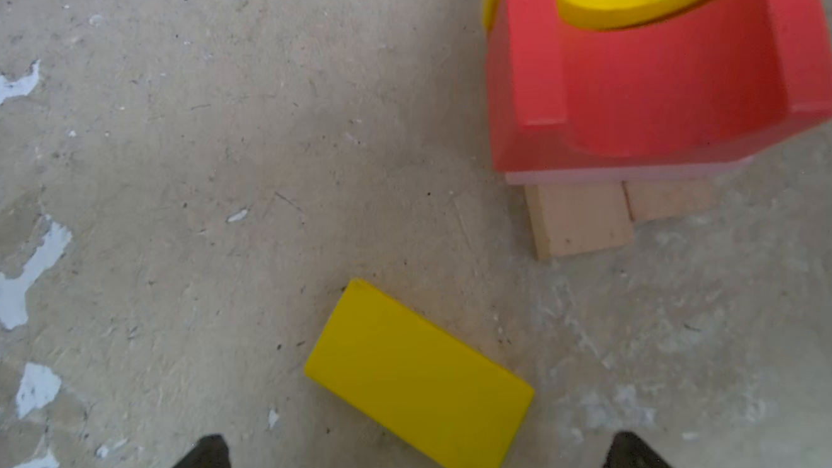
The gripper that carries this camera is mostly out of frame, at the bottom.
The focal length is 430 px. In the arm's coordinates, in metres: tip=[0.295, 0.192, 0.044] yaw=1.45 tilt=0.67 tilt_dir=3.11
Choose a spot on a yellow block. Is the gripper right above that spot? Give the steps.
Yellow block: pixel (421, 383)
Where the gripper would land: (416, 434)
Gap right in the image ≈ 0.002 m
Gap up in the image ≈ 0.012 m
Image right, in the arm's axes = (cos(yaw), sin(yaw)) = (cos(1.45), sin(1.45)) = (0.121, 0.993)
Image up, in the arm's axes = (-sin(yaw), cos(yaw)) = (-0.993, 0.121)
Move = gap right × image right + gap up × image up = 0.002 × (0.121, 0.993) + 0.012 × (-0.993, 0.121) = (-0.012, 0.003) m
Goal = tip + move = (0.295, 0.192) + (-0.012, 0.003) = (0.283, 0.195) m
Length of the move = √((-0.012)² + 0.003²) = 0.012 m
Lined up (within 0.02 m)? 0.012 < 0.02, so yes
